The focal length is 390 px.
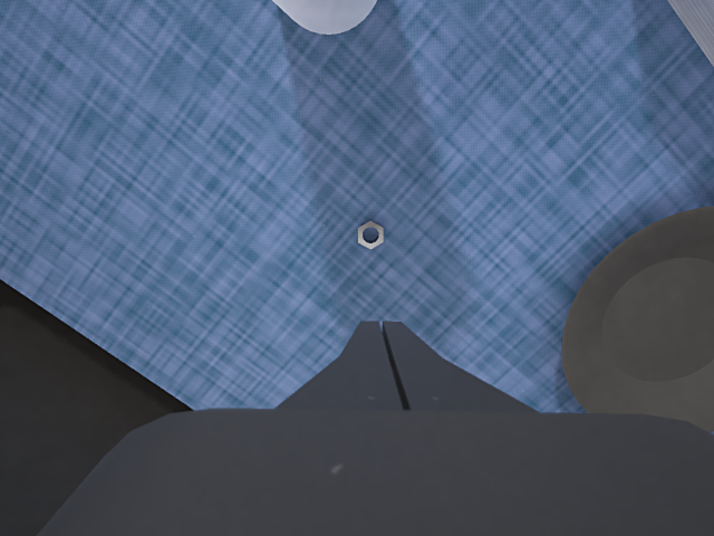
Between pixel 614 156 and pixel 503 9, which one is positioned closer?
pixel 503 9

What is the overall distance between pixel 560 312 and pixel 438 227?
0.106 metres

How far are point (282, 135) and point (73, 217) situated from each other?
149 mm

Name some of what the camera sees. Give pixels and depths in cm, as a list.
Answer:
- plate [648, 325]: 26.7 cm
- nut [374, 241]: 25.0 cm

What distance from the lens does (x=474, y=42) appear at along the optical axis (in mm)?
223

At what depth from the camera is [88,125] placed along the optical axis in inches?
9.35

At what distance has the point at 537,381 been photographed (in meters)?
0.285

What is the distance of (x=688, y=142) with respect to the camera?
23.7 cm

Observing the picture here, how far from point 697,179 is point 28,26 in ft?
1.349

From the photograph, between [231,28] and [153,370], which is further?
[153,370]

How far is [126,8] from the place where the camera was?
8.64 inches

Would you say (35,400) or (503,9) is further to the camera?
(35,400)

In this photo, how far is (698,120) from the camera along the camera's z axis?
9.18 inches

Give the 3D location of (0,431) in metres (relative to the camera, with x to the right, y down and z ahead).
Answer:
(-0.228, 0.105, 0.248)

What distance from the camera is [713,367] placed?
0.274 metres

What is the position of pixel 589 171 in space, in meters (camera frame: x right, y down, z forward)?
(0.145, -0.060, 0.242)

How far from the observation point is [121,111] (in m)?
0.235

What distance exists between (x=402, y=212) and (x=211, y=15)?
0.158m
